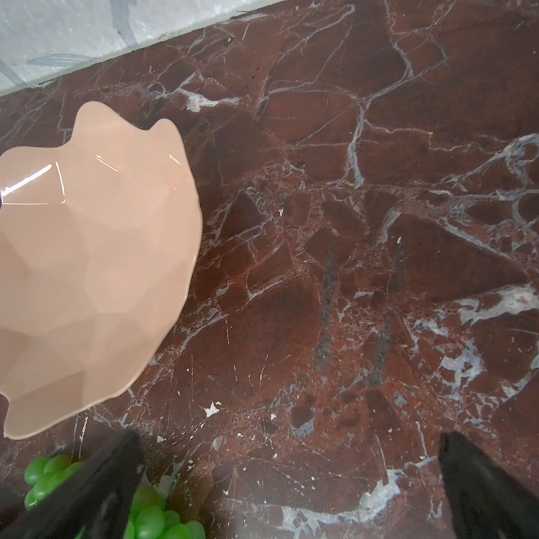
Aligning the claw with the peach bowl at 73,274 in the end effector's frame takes 22.0 cm left and 5.2 cm down.
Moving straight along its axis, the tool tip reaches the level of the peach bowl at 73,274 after 20.9 cm.
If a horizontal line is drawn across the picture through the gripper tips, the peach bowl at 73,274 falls above it.
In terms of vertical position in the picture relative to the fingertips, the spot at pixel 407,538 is further down.
